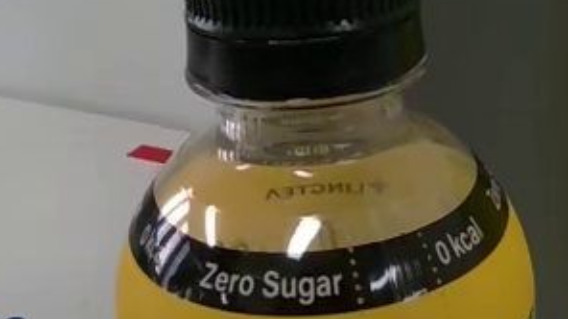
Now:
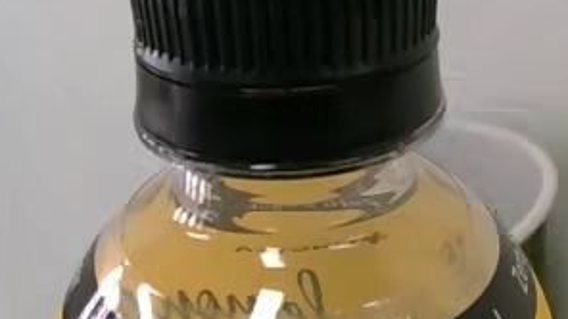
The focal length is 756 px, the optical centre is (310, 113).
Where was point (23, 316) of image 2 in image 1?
[64, 14]
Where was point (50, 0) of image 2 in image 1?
out of view
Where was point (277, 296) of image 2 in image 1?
moved
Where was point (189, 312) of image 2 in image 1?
moved
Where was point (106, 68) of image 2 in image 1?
out of view
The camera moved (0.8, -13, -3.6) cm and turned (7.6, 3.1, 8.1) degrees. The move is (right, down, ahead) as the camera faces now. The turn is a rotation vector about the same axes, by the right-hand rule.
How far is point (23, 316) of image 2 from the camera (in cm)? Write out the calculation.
Match in image 1: (64, 14)
Lens distortion: small
Without the rotation = (64, 14) rotated by (-7.6, -3.1, -8.1) degrees = (15, 153)
Shift in y = 153 - 316 = -163 px
Pixels from centre = 153 - 113 = 40 px
Depth = (focal length * move down - pixels from centre * move ahead) / shift = (756 * (-13) - 40 * (-3.6)) / (-163) = (-9828 - (-144)) / (-163) = -9684 / (-163) = 59.4 cm
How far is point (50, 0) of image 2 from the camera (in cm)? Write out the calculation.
Match in image 1: out of view, so can't triangulate
Depth by eye ~ 46.1 cm
